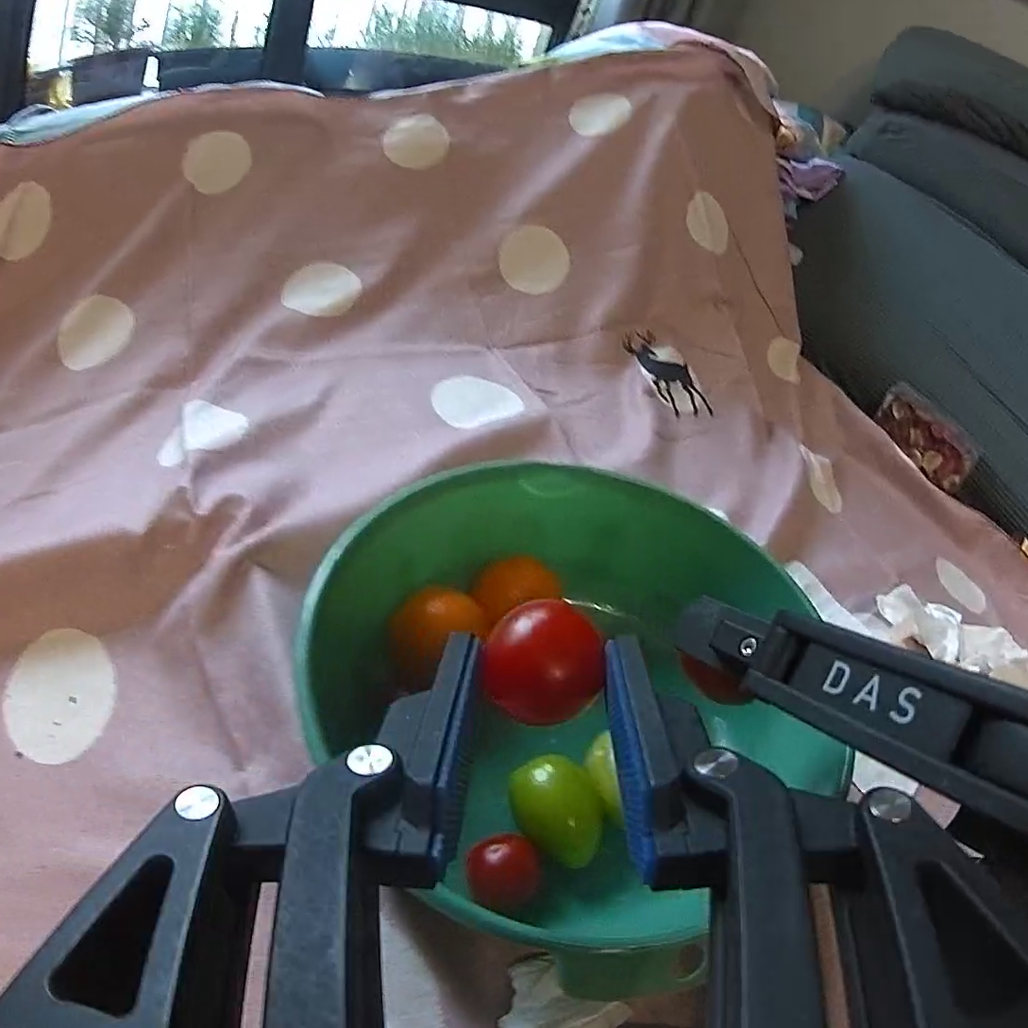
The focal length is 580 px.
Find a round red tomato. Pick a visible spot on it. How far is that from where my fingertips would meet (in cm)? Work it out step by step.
Where the fingertips would meet: pixel (549, 658), depth ≈ 13.1 cm
Round red tomato: pixel (545, 662), depth ≈ 11.9 cm
Ahead = object depth − fingertip depth = 11.9 − 13.1 = -1.2 cm
Right of the fingertips ≈ -0.1 cm
Down from the fingertips ≈ -0.2 cm
Distance = √(ahead² + right² + down²) = √((-1.2)² + (-0.1)² + (-0.2)²) = 1.2 cm
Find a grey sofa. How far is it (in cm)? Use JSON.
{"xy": [974, 268], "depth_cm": 54.4}
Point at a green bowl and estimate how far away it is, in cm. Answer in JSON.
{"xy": [361, 551], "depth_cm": 20.3}
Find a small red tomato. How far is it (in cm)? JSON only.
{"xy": [504, 869], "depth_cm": 17.1}
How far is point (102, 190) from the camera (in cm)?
32.8
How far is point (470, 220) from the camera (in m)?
0.489
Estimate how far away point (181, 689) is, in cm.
20.1
